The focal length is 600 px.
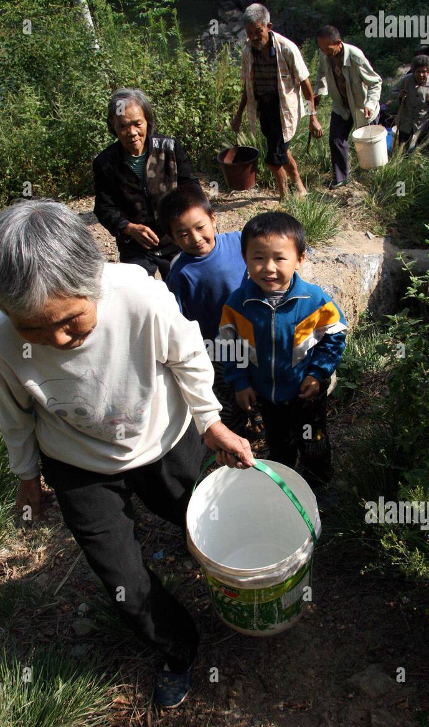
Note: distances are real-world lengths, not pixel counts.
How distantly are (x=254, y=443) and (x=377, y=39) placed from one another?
1375 centimetres

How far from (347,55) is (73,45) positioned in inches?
125

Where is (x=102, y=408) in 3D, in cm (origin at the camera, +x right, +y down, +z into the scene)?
(-34, 14, 181)

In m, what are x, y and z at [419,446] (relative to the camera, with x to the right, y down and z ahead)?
(0.79, 0.32, 2.32)

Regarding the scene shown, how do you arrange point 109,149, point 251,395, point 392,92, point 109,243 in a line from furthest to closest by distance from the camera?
point 392,92, point 109,243, point 109,149, point 251,395

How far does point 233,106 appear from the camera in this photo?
22.3ft

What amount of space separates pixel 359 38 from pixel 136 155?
12936mm

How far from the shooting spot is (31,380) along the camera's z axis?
1748 mm

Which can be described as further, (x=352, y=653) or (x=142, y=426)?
(x=352, y=653)

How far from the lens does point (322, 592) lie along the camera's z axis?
2.52m

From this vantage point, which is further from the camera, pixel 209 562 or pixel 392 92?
pixel 392 92

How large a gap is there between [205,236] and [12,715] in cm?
212

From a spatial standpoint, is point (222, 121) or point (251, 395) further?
point (222, 121)

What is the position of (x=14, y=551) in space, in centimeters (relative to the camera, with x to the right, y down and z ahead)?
(-97, 91, 288)

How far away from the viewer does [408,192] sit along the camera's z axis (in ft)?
18.9

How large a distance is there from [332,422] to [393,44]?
1333 cm

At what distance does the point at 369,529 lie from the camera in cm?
250

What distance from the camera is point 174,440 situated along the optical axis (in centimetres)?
209

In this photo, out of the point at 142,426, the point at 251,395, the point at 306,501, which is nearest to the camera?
the point at 142,426

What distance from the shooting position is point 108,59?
674cm

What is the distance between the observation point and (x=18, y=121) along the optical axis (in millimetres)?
6774

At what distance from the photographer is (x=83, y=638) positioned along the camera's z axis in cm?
248

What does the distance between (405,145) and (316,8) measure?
11.8 m
